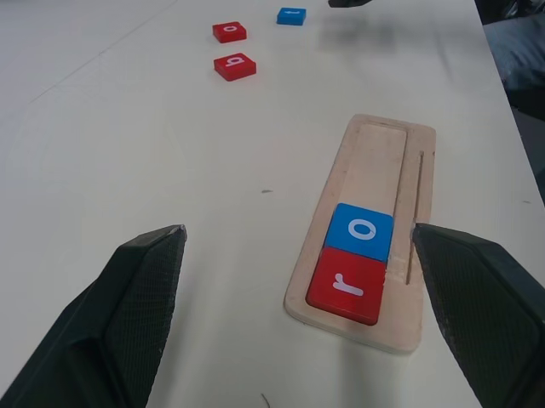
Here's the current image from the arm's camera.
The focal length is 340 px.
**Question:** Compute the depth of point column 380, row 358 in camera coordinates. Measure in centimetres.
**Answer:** approx. 14.1 centimetres

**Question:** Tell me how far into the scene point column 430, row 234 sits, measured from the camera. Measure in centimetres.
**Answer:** approx. 9.3 centimetres

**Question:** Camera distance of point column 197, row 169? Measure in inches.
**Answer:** approx. 8.8 inches

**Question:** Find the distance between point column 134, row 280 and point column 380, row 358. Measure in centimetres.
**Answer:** approx. 11.4 centimetres

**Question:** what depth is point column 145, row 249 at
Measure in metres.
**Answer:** approx. 0.076 metres

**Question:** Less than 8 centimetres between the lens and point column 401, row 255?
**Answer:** no

